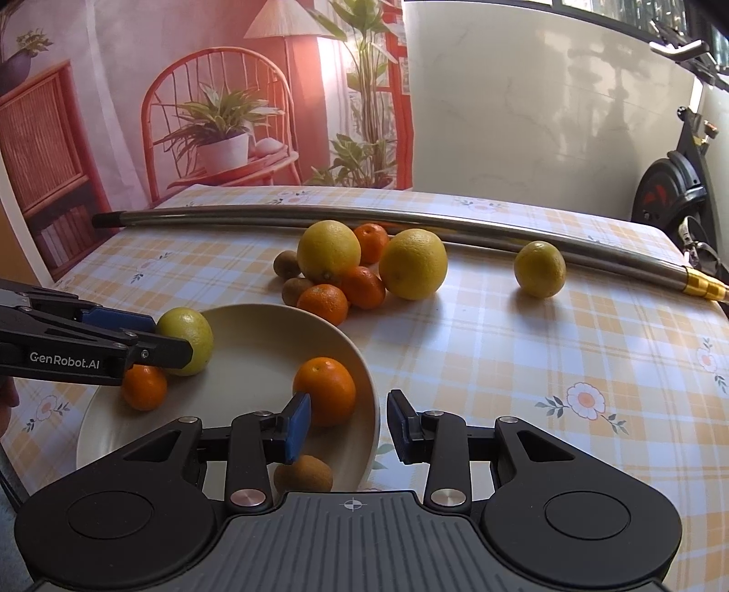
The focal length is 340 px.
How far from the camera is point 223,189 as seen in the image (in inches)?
23.14

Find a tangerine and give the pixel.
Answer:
(144,387)

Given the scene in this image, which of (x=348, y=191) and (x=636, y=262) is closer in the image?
(x=636, y=262)

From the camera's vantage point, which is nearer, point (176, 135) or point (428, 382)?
point (428, 382)

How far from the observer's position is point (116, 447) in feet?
0.594

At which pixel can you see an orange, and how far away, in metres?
(325, 392), 0.169 metres

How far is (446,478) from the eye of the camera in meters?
0.064

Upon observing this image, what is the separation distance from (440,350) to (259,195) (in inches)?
16.56

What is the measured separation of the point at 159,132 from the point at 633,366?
2.968 ft

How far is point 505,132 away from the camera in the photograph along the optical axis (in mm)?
1089

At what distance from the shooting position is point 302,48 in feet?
2.296

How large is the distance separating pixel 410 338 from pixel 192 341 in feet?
0.501

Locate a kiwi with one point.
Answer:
(303,474)

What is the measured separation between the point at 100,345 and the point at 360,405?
0.133m

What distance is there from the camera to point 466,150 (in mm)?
1198

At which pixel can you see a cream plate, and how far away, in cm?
[319,328], 22.5 cm

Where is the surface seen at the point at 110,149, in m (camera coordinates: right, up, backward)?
(-0.530, 0.377, -0.541)

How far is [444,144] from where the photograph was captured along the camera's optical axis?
1.206m

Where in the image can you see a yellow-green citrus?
(187, 333)

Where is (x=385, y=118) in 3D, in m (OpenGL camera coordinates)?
(0.119, 0.678, -0.998)

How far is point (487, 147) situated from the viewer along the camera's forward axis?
45.59 inches

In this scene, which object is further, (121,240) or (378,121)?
(378,121)
